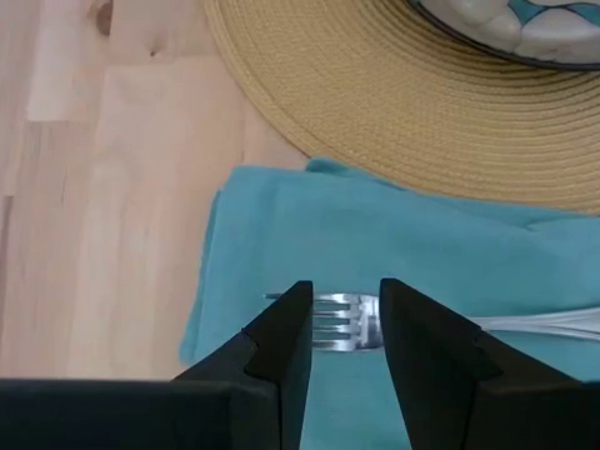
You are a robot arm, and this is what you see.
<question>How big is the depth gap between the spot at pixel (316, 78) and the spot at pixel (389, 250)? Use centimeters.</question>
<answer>In this image, the spot at pixel (316, 78) is behind the spot at pixel (389, 250) by roughly 4.2 cm.</answer>
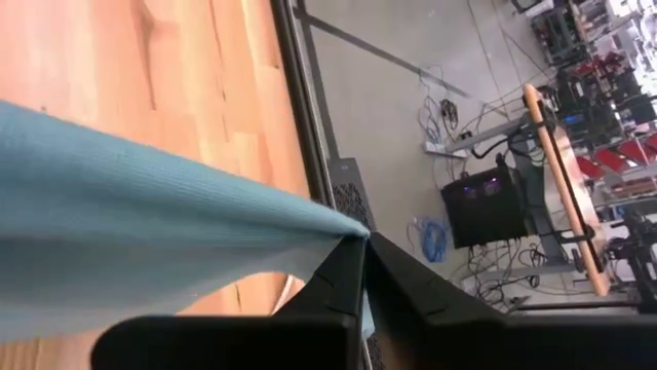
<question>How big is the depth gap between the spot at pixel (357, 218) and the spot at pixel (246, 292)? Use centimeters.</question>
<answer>In this image, the spot at pixel (357, 218) is behind the spot at pixel (246, 292) by roughly 48.9 cm.</answer>
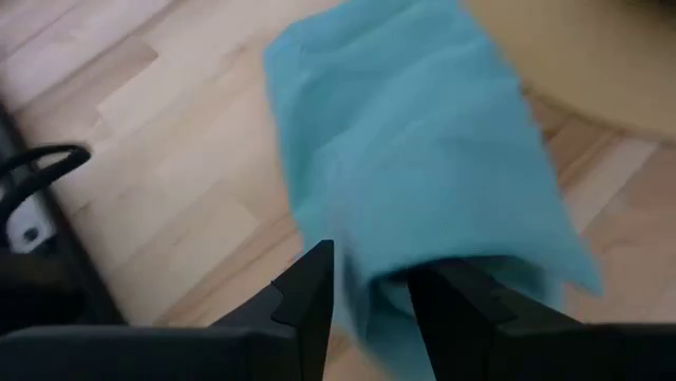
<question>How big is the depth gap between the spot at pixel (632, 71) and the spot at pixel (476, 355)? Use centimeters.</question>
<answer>In this image, the spot at pixel (632, 71) is behind the spot at pixel (476, 355) by roughly 14.3 cm.</answer>
